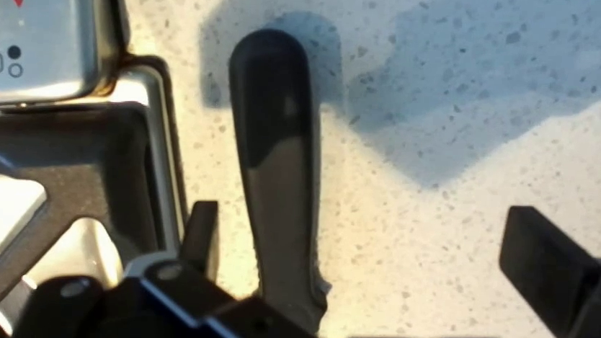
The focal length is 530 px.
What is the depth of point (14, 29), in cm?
16.8
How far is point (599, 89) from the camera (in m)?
0.210
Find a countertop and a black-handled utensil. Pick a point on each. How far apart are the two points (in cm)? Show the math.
Countertop: at (408, 269), depth ≈ 24.3 cm
Black-handled utensil: at (277, 168), depth ≈ 19.8 cm
Difference across the image ≈ 7.8 cm
Depth difference = 24.3 − 19.8 = 4.5 cm
Total distance = √(difference across the image² + depth difference²) = √(7.8² + 4.5²) = 9.0 cm
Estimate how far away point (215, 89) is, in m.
0.206
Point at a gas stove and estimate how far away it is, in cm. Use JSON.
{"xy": [62, 135], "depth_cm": 17.6}
